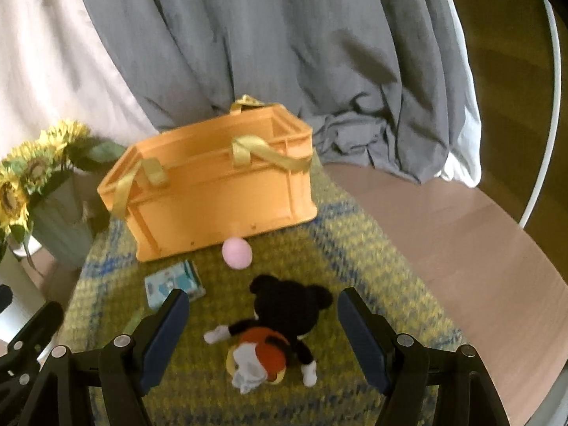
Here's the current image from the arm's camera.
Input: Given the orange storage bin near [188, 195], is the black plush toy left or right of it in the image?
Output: right
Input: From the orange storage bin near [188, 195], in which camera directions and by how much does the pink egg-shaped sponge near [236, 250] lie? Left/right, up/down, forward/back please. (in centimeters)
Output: right by 6.3 / down by 7.0 / forward by 0.2
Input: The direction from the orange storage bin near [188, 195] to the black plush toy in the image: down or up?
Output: down
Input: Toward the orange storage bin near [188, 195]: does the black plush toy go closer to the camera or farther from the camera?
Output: farther
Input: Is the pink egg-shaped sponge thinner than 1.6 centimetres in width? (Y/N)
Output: N
